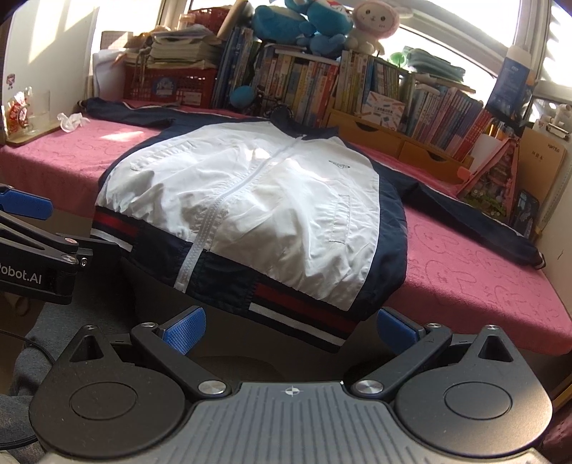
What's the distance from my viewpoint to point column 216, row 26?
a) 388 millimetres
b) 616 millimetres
b)
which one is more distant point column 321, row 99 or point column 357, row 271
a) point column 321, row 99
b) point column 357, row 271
a)
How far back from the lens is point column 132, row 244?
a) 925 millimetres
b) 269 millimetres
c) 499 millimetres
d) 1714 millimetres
b)
